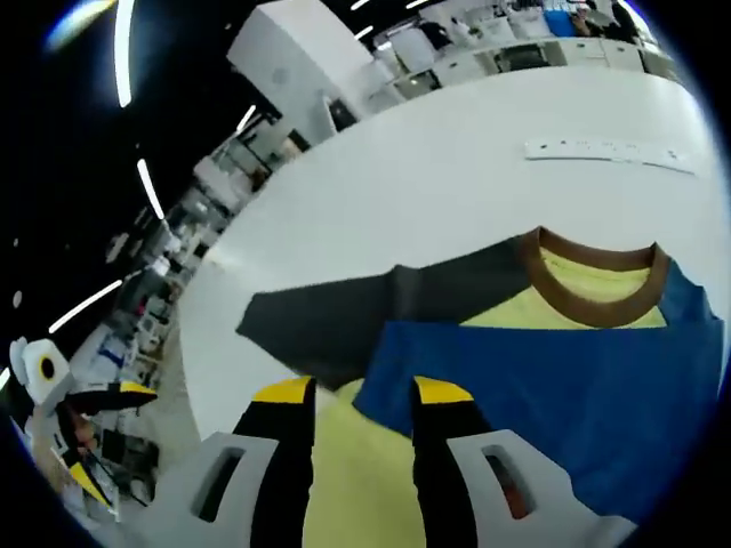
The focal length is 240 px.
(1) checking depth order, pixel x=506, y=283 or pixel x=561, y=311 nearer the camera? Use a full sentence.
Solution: The nearer to the camera, of pixel x=506, y=283 and pixel x=561, y=311, is pixel x=561, y=311.
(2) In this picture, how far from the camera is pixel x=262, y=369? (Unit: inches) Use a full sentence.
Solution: Looking through the camera, pixel x=262, y=369 is about 11.6 inches away.
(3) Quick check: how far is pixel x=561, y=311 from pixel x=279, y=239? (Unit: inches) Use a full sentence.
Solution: In the real scene, pixel x=561, y=311 and pixel x=279, y=239 are separated by 22.1 inches, point to point.
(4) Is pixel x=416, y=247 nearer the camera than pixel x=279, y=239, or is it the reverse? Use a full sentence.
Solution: Between pixel x=416, y=247 and pixel x=279, y=239, the one closer to the camera is pixel x=416, y=247.
